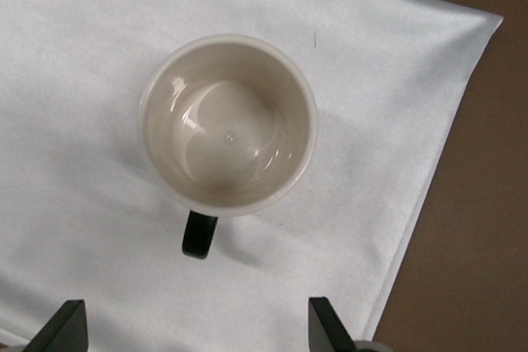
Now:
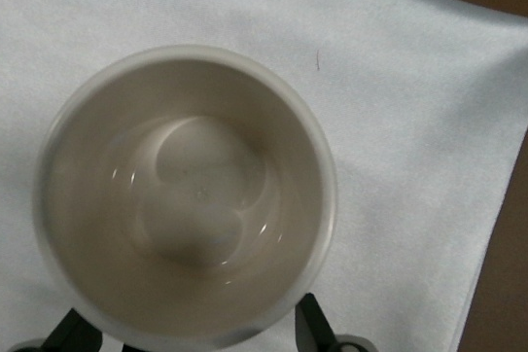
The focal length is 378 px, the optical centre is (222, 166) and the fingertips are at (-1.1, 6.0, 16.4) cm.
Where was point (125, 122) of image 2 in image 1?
[182, 82]
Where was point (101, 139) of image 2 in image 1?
[168, 94]
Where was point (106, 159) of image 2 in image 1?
[168, 111]
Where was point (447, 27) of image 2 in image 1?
[411, 15]
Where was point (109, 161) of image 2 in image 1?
[169, 112]
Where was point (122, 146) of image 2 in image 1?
[176, 101]
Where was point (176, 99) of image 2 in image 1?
[215, 67]
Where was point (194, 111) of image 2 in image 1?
[226, 77]
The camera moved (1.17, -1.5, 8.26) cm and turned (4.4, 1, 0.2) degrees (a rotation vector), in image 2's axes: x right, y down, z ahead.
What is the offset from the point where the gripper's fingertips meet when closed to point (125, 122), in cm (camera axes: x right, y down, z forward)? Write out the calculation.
Match in image 1: (182, 82)
Lens distortion: small
Without the rotation = (182, 82) rotated by (-4.4, -1, -0.2) degrees = (176, 112)
Shift in x = 176 - 125 = 51 px
Pixels from centre = 176 - 222 = -46 px
Depth = (focal length × move right - pixels from centre × move ahead) / shift = (378 × 1.17 - (-46) × 8.26) / 51 = (442.26 - (-379.96)) / 51 = 822.22 / 51 = 16.1 cm
Right of the camera = (x - centre x) × depth / focal length = (125 - 222) × 16.1 / 378 = -4.1 cm
Down from the camera = (y - centre y) × depth / focal length = (122 - 166) × 16.1 / 378 = -1.9 cm
From the fingertips = (right, down, depth) - fingertips = (-4.1, -1.9, 16.1) - (-1.1, 6.0, 16.4) = (-3.0, -7.9, -0.3) cm
Between the fingers? no
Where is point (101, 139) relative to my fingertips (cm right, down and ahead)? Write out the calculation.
Match in image 1: (168, 94)
Lens distortion: small
Without the rotation = (168, 94) rotated by (-4.4, -1, -0.2) degrees = (162, 124)
Shift in x = 162 - 101 = 61 px
Pixels from centre = 162 - 222 = -60 px
Depth = (focal length × move right - pixels from centre × move ahead) / shift = (378 × 1.17 - (-60) × 8.26) / 61 = (442.26 - (-495.6)) / 61 = 937.86 / 61 = 15.4 cm
Right of the camera = (x - centre x) × depth / focal length = (101 - 222) × 15.4 / 378 = -4.9 cm
Down from the camera = (y - centre y) × depth / focal length = (139 - 166) × 15.4 / 378 = -1.1 cm
From the fingertips = (right, down, depth) - fingertips = (-4.9, -1.1, 15.4) - (-1.1, 6.0, 16.4) = (-3.8, -7.1, -1.0) cm
Between the fingers? no
